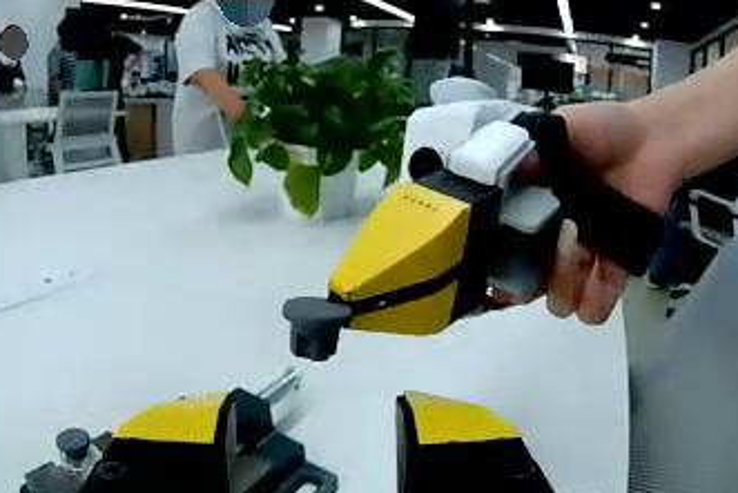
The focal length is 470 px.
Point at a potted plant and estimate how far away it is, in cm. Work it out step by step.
Pixel: (322, 121)
Edges: (306, 215), (332, 59)
Size in pixels = sqrt((332 - 306)^2 + (215 - 59)^2) = 158 px
Physical size: about 26.1 cm
Distance from the camera = focal length * physical size / size in pixels = 470 * 26.1 / 158 = 77.6 cm
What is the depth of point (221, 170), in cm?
122.4
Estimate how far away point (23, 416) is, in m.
0.277
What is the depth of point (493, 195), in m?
0.153
